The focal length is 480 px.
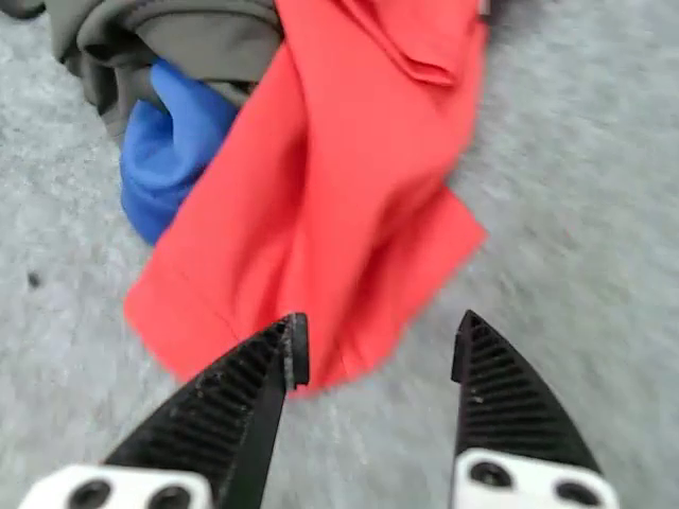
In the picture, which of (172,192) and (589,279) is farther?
(589,279)

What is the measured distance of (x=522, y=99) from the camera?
233mm

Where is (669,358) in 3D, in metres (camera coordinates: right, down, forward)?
(0.165, 0.054, 0.232)

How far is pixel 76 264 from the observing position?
0.683 ft

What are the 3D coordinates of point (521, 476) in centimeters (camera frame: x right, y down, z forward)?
(3.0, 3.5, 7.4)

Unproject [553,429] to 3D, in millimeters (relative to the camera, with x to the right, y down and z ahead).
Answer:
(40, 33, 87)

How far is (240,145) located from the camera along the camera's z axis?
7.17 inches

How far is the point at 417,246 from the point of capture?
21.9 centimetres

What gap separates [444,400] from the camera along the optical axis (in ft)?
0.722

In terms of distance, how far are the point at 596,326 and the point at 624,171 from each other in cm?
7.7

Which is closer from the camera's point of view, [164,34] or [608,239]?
[164,34]

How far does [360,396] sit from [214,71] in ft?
0.485

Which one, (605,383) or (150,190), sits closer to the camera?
(150,190)

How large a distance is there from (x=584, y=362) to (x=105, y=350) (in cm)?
21.7

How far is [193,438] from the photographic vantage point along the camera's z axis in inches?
3.36

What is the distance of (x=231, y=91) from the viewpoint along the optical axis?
184mm

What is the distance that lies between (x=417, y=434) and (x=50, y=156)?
20.2 centimetres

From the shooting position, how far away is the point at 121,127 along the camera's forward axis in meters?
0.209

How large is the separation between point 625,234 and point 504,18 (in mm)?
120

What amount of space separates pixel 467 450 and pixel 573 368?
17.4cm

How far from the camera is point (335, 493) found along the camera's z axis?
0.699 feet
